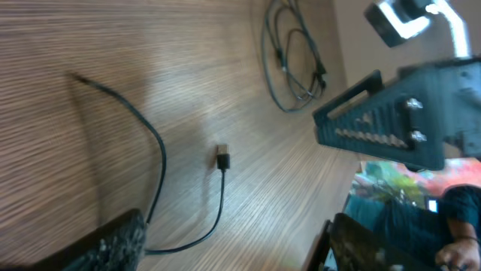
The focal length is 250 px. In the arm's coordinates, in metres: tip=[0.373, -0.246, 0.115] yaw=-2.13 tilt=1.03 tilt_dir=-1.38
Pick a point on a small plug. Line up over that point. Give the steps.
Small plug: pixel (222, 147)
Going straight down, the gripper lands at: (101, 199)
Error right in the image ≈ 0.129 m
Error up in the image ≈ 0.051 m
Image right, in the arm's axes = (cos(yaw), sin(yaw)) = (cos(-2.13), sin(-2.13)) = (-0.531, -0.848)
Image up, in the arm's axes = (-sin(yaw), cos(yaw)) = (0.848, -0.531)
Move = error right × image right + error up × image up = 0.129 × (-0.531, -0.848) + 0.051 × (0.848, -0.531) = (-0.025, -0.136) m
Goal = tip + move = (0.373, -0.246) + (-0.025, -0.136) = (0.348, -0.382) m
Length of the move = √((-0.025)² + (-0.136)²) = 0.138 m
Lined up before the move (within 0.02 m)? 0.138 ≥ 0.02, so no
